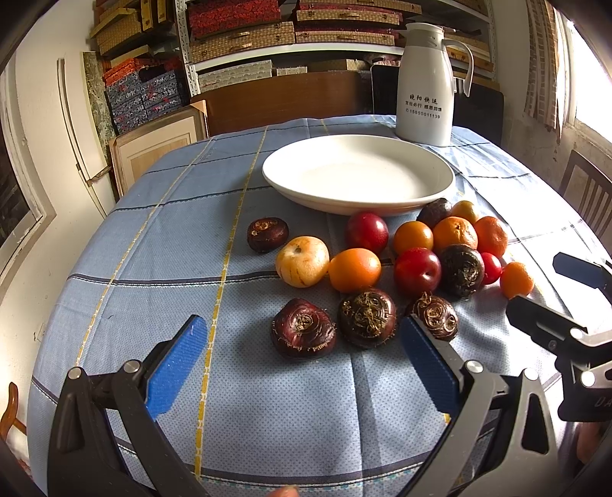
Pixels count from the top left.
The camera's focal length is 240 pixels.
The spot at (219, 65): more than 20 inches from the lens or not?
yes
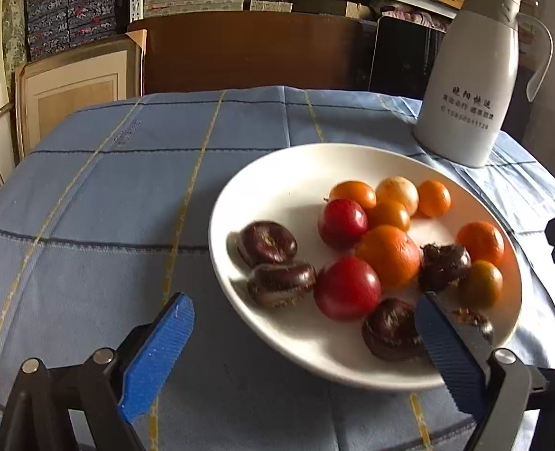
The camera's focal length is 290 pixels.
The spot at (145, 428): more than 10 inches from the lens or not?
no
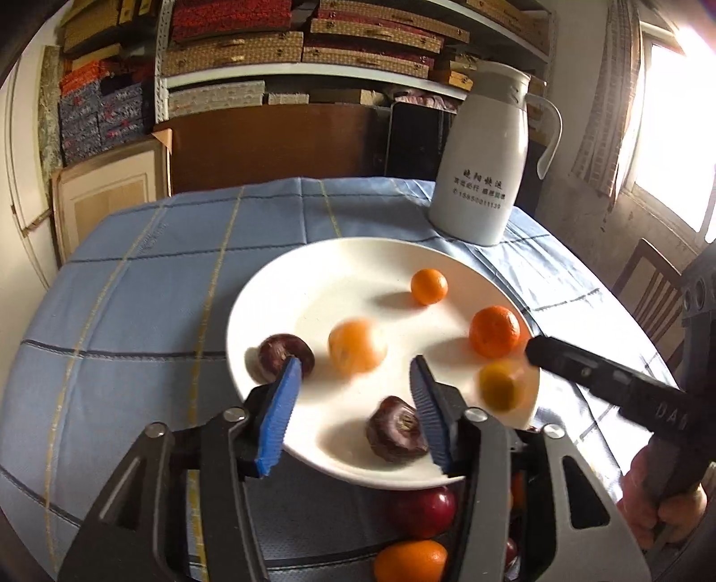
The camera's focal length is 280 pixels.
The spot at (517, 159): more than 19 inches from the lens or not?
no
